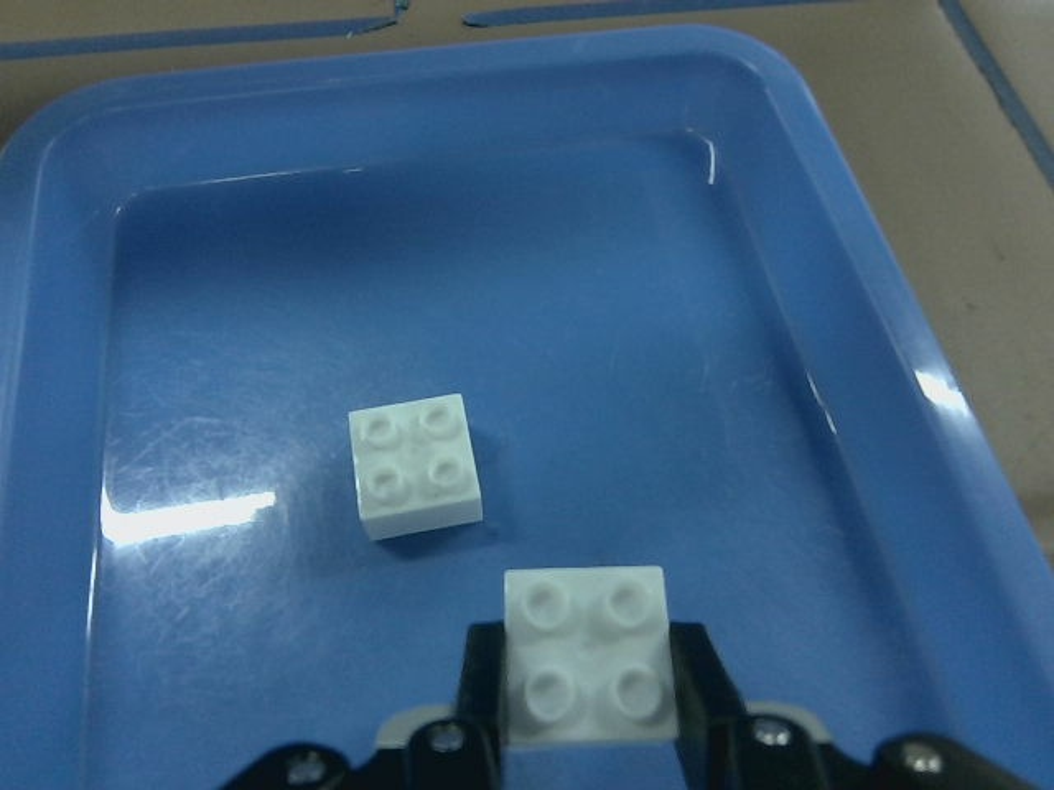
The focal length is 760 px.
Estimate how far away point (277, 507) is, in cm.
21.5
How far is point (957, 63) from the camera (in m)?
0.32
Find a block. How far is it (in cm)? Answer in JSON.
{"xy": [412, 448], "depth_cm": 20.6}
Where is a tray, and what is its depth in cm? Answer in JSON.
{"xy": [610, 237], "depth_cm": 26.5}
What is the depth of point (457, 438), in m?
0.21
